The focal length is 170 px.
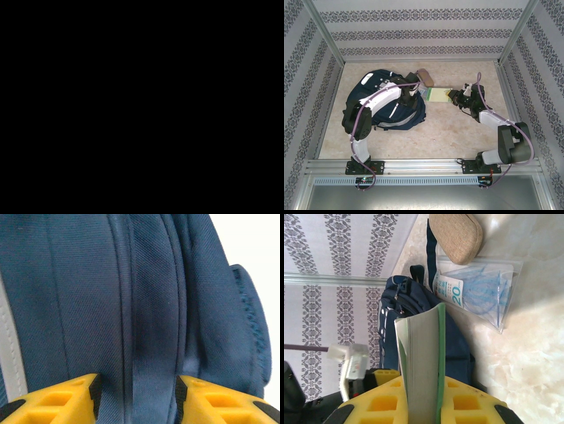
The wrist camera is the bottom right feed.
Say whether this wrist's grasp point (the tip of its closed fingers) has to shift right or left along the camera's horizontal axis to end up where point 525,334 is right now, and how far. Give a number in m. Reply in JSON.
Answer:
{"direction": "right", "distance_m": 0.112}

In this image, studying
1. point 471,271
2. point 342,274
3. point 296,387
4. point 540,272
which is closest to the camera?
point 540,272

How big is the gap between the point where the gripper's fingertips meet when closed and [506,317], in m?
0.160

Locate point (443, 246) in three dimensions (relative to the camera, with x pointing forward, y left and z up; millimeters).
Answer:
(278, -31, 121)

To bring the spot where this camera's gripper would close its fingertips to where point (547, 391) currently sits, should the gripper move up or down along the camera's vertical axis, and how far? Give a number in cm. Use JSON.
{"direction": "down", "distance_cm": 3.4}

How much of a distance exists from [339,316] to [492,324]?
28.68 inches

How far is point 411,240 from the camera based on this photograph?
0.517 m

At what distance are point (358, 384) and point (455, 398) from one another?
0.224 meters

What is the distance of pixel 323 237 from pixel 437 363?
647mm

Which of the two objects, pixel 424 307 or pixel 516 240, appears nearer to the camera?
pixel 516 240

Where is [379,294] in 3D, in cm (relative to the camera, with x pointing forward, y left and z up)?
(87.4, 22.6, 13.3)

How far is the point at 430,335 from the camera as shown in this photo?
0.065m

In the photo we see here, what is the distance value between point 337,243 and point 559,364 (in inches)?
26.48

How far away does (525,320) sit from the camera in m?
0.188

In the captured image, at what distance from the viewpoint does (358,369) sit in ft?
0.801

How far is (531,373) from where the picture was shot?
185 mm

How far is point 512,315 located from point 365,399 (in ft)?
0.625

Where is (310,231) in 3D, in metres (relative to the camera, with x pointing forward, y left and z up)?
(0.516, 0.346, 0.272)

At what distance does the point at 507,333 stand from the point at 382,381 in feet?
0.699

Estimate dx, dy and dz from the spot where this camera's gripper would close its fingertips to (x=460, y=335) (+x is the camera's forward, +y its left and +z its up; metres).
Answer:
(0.174, -0.057, 0.013)

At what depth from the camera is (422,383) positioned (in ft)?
0.209

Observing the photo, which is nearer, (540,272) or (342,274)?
(540,272)

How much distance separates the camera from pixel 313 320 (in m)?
0.738

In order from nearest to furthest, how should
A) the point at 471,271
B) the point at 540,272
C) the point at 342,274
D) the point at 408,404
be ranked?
the point at 408,404, the point at 540,272, the point at 471,271, the point at 342,274

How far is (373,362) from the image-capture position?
0.787 metres

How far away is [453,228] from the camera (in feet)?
0.816
